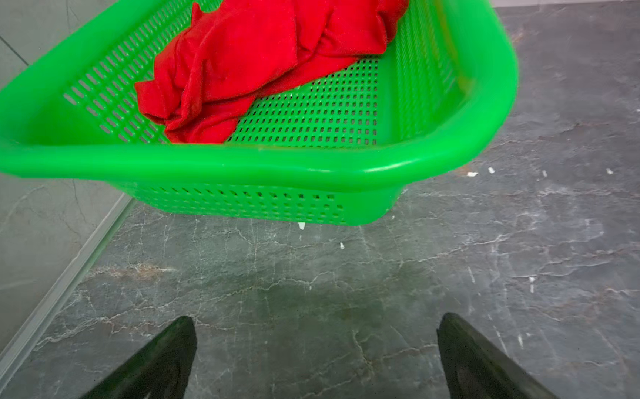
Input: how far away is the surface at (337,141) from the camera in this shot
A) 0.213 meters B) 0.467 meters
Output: A
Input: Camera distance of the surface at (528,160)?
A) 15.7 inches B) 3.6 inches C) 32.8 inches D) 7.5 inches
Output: D
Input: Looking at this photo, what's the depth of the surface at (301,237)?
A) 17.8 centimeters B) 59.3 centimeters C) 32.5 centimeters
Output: A
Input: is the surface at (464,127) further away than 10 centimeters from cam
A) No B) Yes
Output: A
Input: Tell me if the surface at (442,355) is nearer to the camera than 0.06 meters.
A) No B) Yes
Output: A
